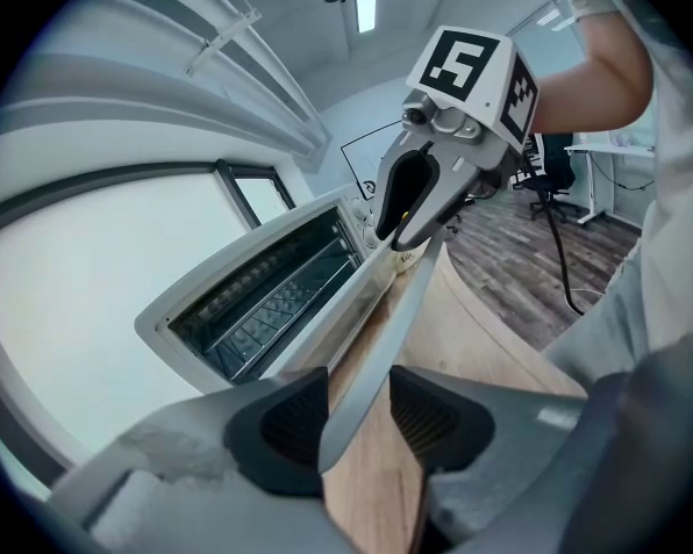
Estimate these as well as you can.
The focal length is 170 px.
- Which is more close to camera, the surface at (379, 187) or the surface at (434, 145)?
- the surface at (434, 145)
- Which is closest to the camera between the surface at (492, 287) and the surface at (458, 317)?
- the surface at (458, 317)
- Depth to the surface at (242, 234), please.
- 128.7 centimetres
